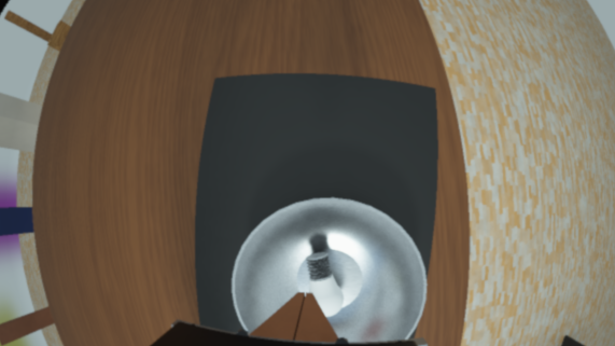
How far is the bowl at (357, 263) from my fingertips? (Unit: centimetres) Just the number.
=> 15.3
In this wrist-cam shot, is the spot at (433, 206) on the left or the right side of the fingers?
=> right
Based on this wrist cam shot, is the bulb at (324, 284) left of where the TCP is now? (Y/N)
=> N
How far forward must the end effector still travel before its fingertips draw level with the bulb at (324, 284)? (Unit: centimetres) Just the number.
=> 11.0
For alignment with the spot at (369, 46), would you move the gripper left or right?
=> right
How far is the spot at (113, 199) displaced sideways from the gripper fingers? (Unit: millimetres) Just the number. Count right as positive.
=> -360
